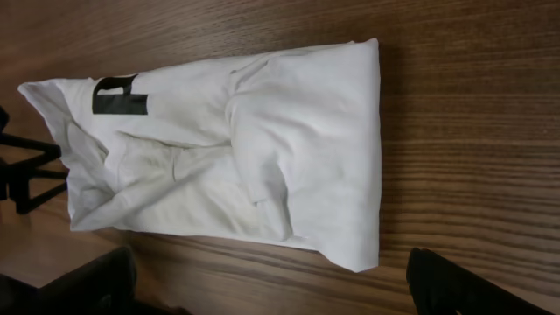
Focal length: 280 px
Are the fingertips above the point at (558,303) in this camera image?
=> Yes.
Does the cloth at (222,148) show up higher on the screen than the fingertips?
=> Yes.
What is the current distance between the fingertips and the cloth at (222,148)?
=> Around 7.0 inches.
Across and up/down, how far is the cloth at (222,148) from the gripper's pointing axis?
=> Left 2.0 inches, then down 1.2 inches.
